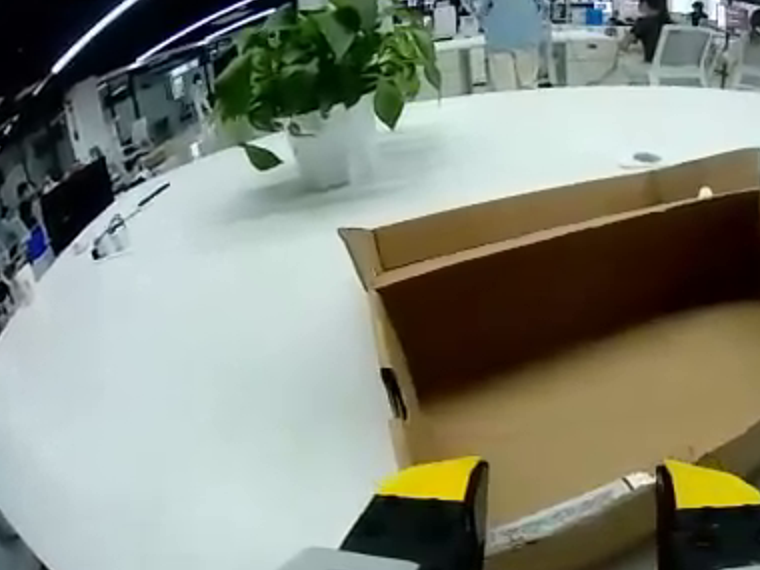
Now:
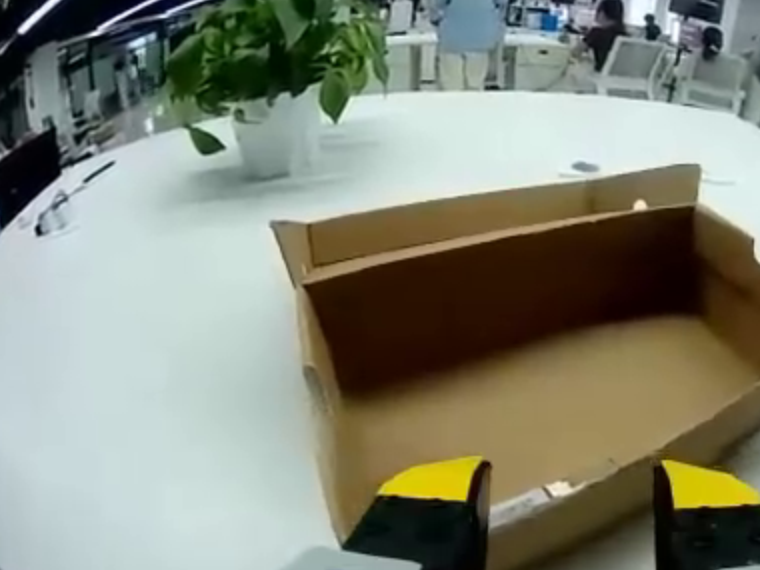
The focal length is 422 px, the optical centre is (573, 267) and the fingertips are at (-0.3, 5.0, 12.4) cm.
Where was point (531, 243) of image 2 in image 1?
[598, 235]
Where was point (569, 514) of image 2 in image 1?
[646, 506]
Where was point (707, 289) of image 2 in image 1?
out of view
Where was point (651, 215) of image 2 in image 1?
[716, 201]
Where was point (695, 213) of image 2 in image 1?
out of view
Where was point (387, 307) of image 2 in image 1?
[458, 306]
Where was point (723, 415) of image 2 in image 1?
out of view
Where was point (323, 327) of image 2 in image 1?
[395, 329]
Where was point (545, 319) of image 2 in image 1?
[616, 310]
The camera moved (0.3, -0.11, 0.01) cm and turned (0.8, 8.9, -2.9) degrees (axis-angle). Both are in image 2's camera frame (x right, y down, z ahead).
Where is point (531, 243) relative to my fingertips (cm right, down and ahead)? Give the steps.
Same point in image 1: (598, 235)
Lens distortion: small
Without the rotation = (598, 235) rotated by (-0.8, -8.9, 2.9) degrees = (534, 240)
Shift in x = 534 - 531 = 3 px, too small to triangulate
Depth ≈ 26.4 cm
Right of the camera = (x - centre x) · depth / focal length = (531 - 573) · 26.4 / 422 = -2.6 cm
Down from the camera = (y - centre y) · depth / focal length = (243 - 267) · 26.4 / 422 = -1.5 cm
Offset = (right, down, depth) - fingertips = (-2.6, -1.5, 26.4) - (-0.3, 5.0, 12.4) = (-2.3, -6.5, 14.0) cm
Between the fingers? no
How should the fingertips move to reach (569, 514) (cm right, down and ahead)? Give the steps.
Same point in image 1: (646, 506)
Lens distortion: too large to triangulate
Depth ≈ 14.2 cm
Right of the camera ≈ -0.1 cm
Down from the camera ≈ 9.4 cm
Offset = (right, down, depth) - fingertips = (-0.1, 9.4, 14.2) - (-0.3, 5.0, 12.4) = (0.2, 4.4, 1.8) cm
Between the fingers? no
